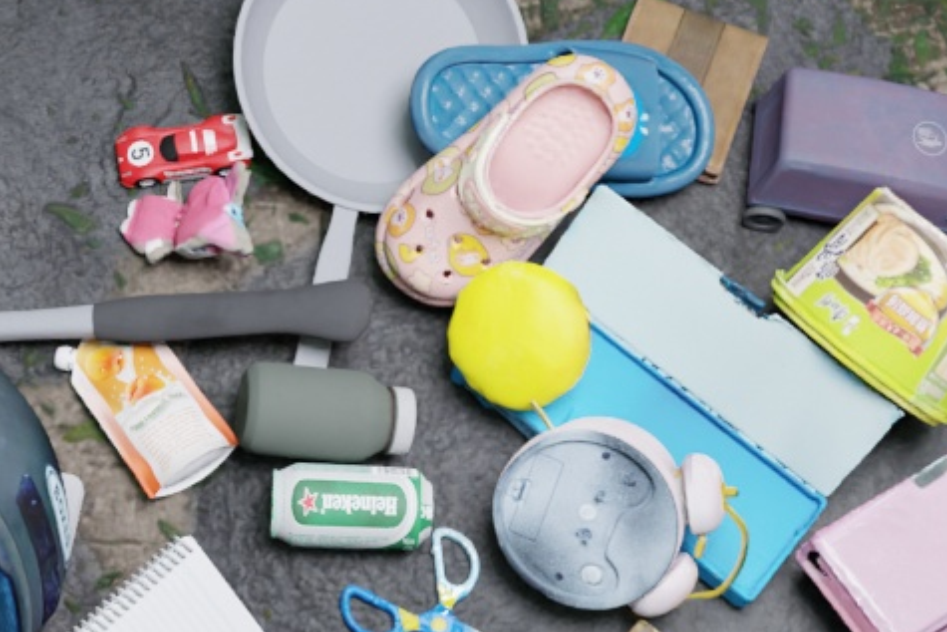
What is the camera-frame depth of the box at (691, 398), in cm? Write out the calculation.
Edge pixels: (546, 255), (837, 489)
True size parallel to the image plane ≈ 24.3 cm
Size in pixels = √((837 - 546)² + (489 - 255)²) = 373 px
Focal length ≈ 1830 px
Distance = focal length · true size / size in pixels = 1830 · 24.3 / 373 = 119.2 cm
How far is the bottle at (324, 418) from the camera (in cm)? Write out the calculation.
Edge pixels: (235, 407), (416, 424)
True size parallel to the image plane ≈ 11.6 cm
Size in pixels = √((416 - 235)² + (424 - 407)²) = 182 px
Distance = focal length · true size / size in pixels = 1830 · 11.6 / 182 = 116.6 cm
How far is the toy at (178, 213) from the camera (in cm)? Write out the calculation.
Edge pixels: (120, 230), (248, 230)
True size parallel to the image plane ≈ 8.5 cm
Size in pixels = 248 - 120 = 128 px
Distance = focal length · true size / size in pixels = 1830 · 8.5 / 128 = 121.5 cm
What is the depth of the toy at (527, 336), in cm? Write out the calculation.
Edge pixels: (518, 260), (518, 411)
True size parallel to the image plane ≈ 9.5 cm
Size in pixels = 411 - 260 = 151 px
Distance = focal length · true size / size in pixels = 1830 · 9.5 / 151 = 115.1 cm
